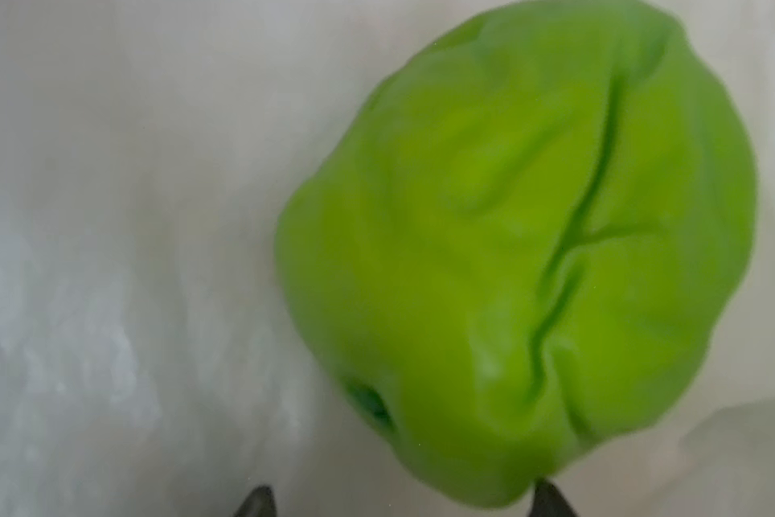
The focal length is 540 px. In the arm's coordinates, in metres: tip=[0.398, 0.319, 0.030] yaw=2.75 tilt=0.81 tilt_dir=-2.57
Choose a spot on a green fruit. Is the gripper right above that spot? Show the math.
Green fruit: pixel (512, 242)
Going straight down, the gripper lands at: (341, 480)
Error right in the image ≈ 0.002 m
Error up in the image ≈ 0.042 m
Image right, in the arm's axes = (cos(yaw), sin(yaw)) = (cos(2.75), sin(2.75)) = (-0.924, 0.382)
Image up, in the arm's axes = (-sin(yaw), cos(yaw)) = (-0.382, -0.924)
Move = error right × image right + error up × image up = 0.002 × (-0.924, 0.382) + 0.042 × (-0.382, -0.924) = (-0.018, -0.038) m
New position = tip + move = (0.398, 0.319) + (-0.018, -0.038) = (0.380, 0.281) m
Length of the move = √((-0.018)² + (-0.038)²) = 0.042 m
Lined up (within 0.02 m)? 0.042 ≥ 0.02, so no
